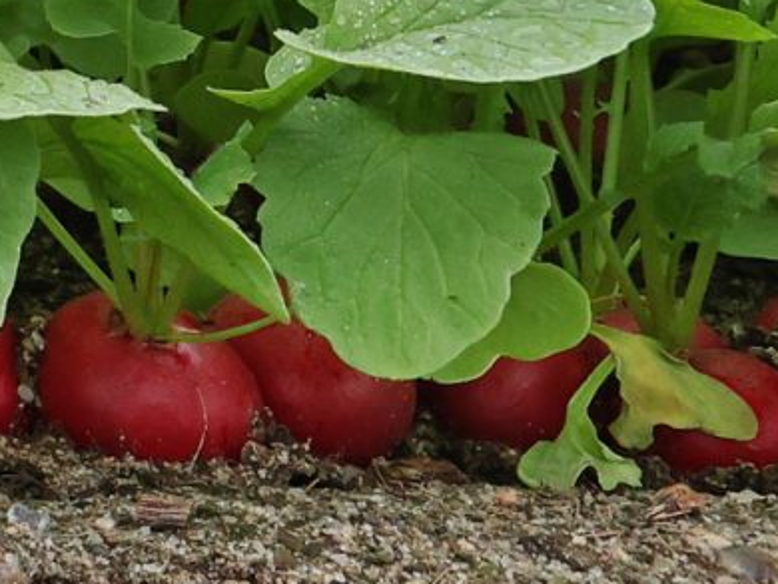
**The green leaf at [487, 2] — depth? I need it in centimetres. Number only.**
31.5

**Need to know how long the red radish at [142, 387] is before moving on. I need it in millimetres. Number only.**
32

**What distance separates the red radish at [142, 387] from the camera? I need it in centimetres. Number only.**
36.2

